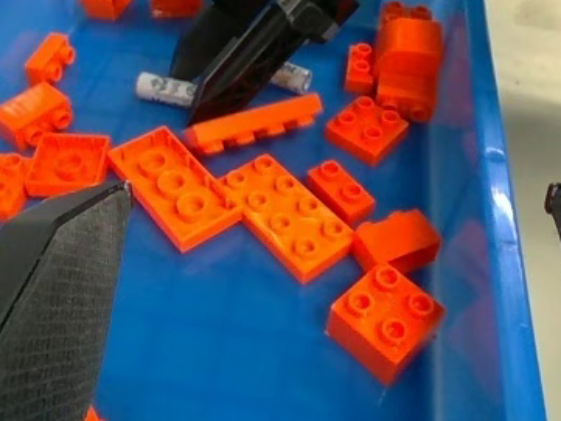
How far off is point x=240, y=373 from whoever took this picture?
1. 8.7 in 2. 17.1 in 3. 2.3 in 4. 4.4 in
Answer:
1
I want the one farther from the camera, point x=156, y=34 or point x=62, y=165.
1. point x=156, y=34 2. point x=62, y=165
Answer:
1
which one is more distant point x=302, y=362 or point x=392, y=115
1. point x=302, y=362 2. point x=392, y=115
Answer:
2
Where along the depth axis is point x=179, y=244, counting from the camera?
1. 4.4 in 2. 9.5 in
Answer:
2
